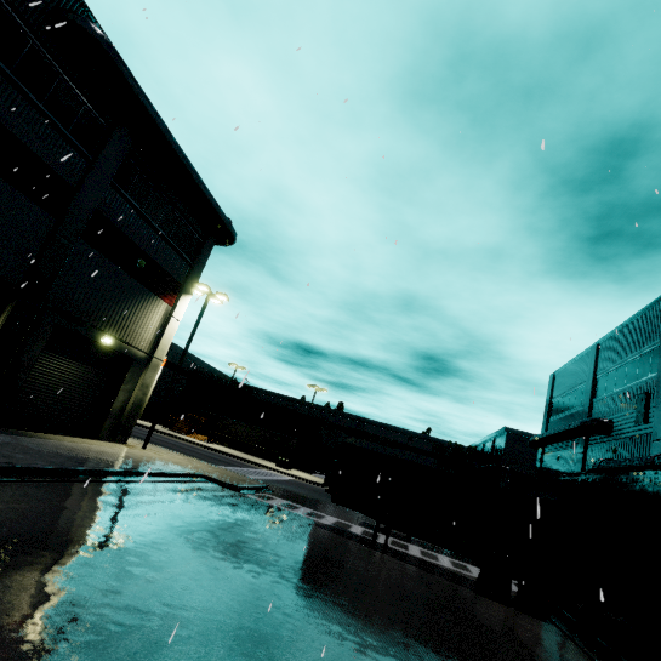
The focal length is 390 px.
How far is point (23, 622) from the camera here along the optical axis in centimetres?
440

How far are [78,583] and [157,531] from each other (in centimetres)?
359

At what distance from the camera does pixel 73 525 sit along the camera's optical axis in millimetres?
7835

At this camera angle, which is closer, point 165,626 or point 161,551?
point 165,626

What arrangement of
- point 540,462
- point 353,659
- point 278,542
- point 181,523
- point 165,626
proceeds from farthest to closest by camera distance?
point 540,462
point 278,542
point 181,523
point 353,659
point 165,626

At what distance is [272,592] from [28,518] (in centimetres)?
496

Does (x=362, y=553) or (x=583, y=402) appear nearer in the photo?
(x=362, y=553)

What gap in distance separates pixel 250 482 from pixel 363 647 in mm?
16499

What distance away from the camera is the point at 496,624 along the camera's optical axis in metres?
9.86

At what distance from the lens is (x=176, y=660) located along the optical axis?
178 inches

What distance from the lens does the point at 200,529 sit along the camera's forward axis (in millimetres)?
10324

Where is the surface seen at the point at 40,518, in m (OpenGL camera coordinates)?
(-5.78, -3.77, -7.70)

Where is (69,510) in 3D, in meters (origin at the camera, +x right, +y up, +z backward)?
(-5.89, -4.08, -8.72)

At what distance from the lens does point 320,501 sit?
82.8 ft

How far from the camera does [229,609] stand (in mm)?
6216

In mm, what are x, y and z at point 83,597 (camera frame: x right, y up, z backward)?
(-3439, -3720, -5295)

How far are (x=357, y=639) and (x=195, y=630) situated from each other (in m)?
2.89

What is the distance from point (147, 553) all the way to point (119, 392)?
48.1 feet

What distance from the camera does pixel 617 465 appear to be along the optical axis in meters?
16.7

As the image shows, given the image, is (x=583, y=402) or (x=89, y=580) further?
(x=583, y=402)

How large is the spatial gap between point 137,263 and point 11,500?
13538mm

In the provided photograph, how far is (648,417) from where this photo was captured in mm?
18046

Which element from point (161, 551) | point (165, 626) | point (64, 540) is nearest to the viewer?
point (165, 626)
